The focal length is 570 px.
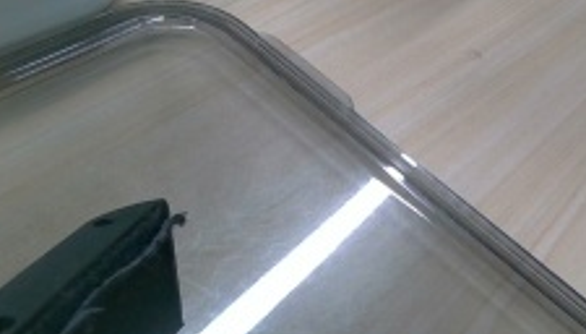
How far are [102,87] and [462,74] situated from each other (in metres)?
0.121

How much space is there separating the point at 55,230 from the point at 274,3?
0.114 metres

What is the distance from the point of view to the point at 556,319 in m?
0.144

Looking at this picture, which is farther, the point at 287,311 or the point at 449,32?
the point at 449,32

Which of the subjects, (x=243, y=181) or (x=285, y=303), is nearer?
(x=285, y=303)

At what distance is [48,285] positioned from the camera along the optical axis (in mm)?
68

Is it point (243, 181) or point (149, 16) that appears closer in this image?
point (243, 181)

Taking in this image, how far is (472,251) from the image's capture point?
6.13 inches

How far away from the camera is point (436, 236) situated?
15.8 centimetres

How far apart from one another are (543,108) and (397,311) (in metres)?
0.103

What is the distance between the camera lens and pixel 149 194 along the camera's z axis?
159 millimetres

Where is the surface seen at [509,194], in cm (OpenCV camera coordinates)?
(6.9, 0.9, 17.1)

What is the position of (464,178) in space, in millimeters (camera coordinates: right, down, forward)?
(55, 4, 173)

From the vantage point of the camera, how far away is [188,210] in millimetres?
156

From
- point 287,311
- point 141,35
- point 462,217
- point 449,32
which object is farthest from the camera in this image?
point 449,32

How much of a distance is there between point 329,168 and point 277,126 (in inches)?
0.85

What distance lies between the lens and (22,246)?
14.6 cm

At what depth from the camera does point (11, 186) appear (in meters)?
0.156

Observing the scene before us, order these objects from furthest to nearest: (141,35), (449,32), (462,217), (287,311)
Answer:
(449,32), (141,35), (462,217), (287,311)

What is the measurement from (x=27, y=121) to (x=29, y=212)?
31mm

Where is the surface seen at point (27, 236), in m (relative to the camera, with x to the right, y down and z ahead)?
(-0.064, 0.017, 0.148)

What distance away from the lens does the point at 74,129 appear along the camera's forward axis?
0.170 m
